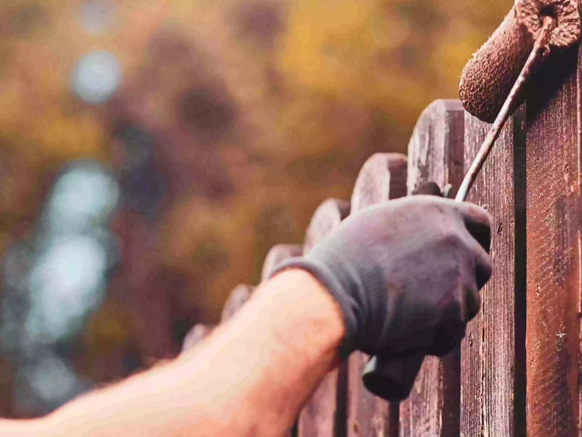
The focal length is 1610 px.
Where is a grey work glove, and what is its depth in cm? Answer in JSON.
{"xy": [405, 273], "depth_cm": 92.6}
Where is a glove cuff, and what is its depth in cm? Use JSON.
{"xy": [335, 294], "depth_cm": 89.6}
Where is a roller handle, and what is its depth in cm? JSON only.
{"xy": [396, 366], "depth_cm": 94.5}
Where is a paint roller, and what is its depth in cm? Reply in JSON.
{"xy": [491, 103], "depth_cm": 107.6}
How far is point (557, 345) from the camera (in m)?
0.97
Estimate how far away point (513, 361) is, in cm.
104.5
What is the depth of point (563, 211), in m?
0.98
